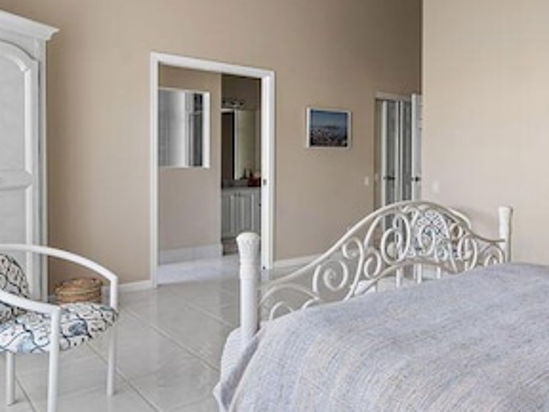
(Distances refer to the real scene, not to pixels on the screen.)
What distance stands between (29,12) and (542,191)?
4.03 meters

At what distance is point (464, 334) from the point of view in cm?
146

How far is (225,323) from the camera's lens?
3.69m

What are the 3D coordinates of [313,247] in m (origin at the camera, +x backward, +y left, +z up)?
(-5.82, -0.45, -0.43)

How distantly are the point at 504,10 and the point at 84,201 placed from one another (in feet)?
12.0

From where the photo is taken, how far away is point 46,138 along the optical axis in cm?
384

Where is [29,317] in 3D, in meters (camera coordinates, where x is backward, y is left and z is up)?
(-2.41, 1.06, -0.48)

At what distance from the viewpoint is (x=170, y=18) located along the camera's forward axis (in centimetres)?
448

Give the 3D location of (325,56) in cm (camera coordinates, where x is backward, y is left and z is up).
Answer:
(-564, -57, 167)

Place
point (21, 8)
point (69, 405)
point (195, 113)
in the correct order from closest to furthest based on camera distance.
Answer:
point (69, 405) < point (21, 8) < point (195, 113)

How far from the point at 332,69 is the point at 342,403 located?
490cm

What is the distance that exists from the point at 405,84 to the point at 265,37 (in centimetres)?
222

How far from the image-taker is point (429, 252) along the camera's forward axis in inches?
146

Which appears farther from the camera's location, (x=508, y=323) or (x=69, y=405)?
(x=69, y=405)

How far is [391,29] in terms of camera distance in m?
6.25

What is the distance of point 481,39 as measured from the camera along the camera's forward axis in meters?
4.11

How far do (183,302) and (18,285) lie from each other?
1.73 meters

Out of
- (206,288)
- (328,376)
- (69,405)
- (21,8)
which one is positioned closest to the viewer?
(328,376)

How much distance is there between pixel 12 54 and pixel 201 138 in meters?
2.86

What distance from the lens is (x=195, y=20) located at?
462 cm

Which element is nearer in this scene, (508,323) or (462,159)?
(508,323)

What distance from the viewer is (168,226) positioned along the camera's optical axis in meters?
5.78

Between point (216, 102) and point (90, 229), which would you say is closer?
point (90, 229)
